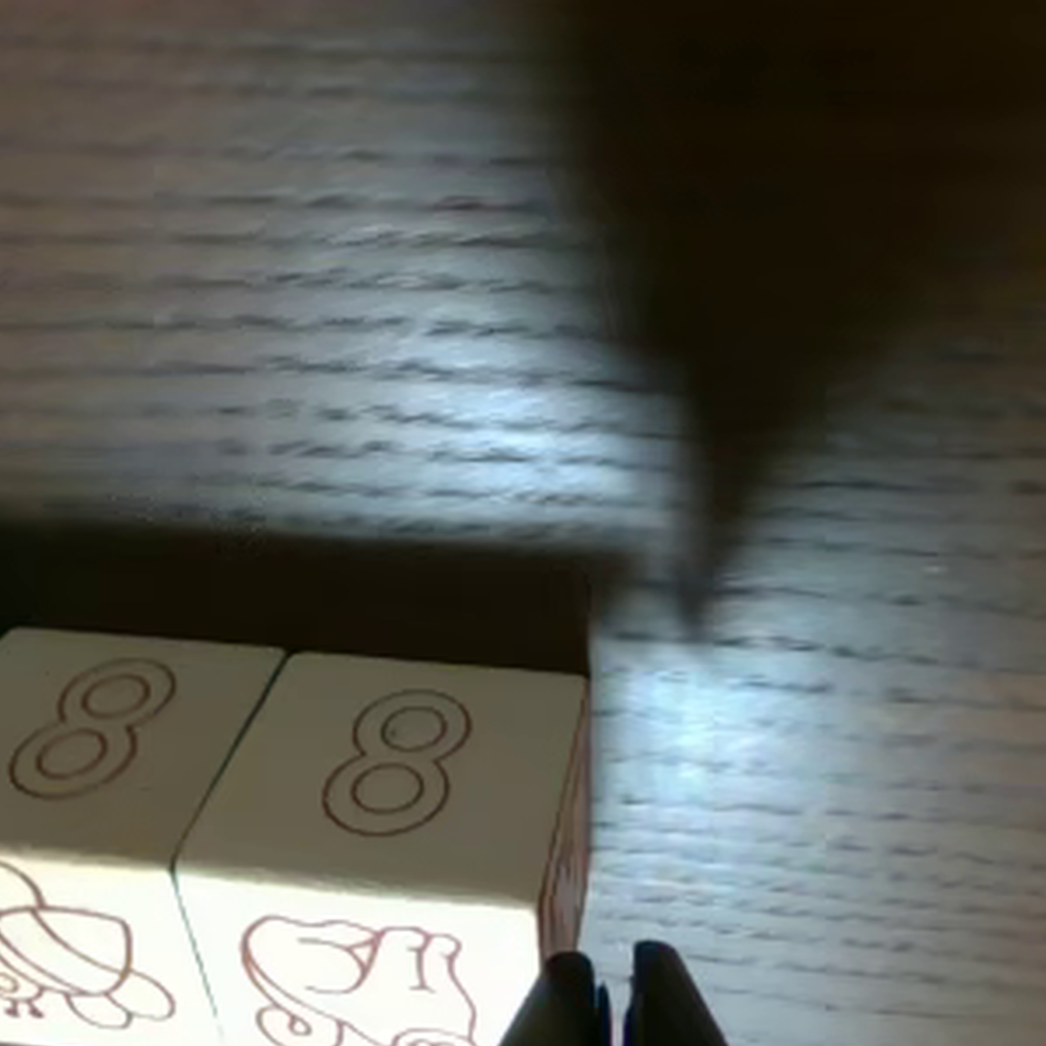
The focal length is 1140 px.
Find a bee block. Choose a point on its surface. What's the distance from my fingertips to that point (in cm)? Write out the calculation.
Where the fingertips would meet: at (589, 1042), depth ≈ 9.5 cm
Bee block: at (15, 834), depth ≈ 9.1 cm
Forward = object depth − fingertip depth = 9.1 − 9.5 = -0.4 cm
Right of the fingertips ≈ -4.6 cm
Down from the fingertips ≈ -1.8 cm
Distance = √(forward² + right² + down²) = √((-0.4)² + (-4.6)² + (-1.8)²) = 5.0 cm
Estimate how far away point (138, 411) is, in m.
0.099
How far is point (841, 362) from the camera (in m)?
0.089
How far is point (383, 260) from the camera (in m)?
0.089
